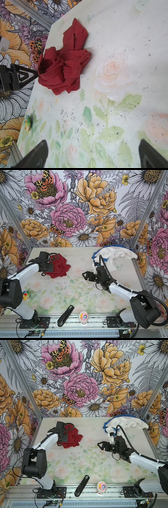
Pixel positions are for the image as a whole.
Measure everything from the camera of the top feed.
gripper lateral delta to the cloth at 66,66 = Left by 8 centimetres
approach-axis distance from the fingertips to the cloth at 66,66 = 25 centimetres
